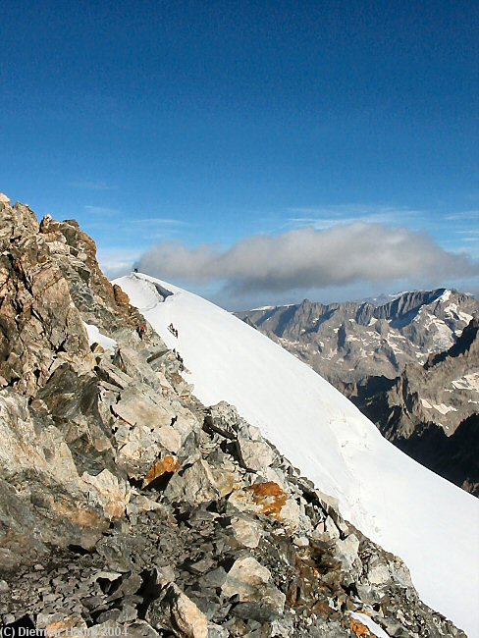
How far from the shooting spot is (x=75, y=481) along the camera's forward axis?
42.1ft

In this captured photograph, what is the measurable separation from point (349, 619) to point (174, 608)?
6.92m

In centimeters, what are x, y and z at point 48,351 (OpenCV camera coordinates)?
(-664, 114, 1622)

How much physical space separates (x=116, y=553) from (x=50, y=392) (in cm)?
584

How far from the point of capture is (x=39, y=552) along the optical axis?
10.6m

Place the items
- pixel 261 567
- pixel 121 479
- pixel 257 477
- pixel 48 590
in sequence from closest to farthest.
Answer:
pixel 48 590, pixel 261 567, pixel 121 479, pixel 257 477

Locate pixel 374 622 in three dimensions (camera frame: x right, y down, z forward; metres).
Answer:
(4.29, 9.66, 14.83)

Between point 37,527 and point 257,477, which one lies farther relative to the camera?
point 257,477

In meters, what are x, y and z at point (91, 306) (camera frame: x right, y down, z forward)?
(-7.89, -0.65, 24.89)

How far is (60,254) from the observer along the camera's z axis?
2747 cm

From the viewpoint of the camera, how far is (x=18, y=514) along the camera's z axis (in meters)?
10.8

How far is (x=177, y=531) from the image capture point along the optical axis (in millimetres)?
13312

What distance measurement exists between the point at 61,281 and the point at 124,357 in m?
3.98

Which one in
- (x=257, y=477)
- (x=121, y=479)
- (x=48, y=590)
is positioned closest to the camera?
(x=48, y=590)

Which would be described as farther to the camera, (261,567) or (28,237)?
(28,237)

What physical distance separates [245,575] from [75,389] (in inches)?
312

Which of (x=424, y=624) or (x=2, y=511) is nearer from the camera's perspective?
(x=2, y=511)

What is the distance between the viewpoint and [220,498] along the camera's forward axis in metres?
16.0

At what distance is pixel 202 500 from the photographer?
607 inches

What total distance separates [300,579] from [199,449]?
6461 mm

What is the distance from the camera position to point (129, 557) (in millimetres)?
11422

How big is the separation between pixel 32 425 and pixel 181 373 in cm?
2124

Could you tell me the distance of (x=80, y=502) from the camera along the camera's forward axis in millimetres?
12352
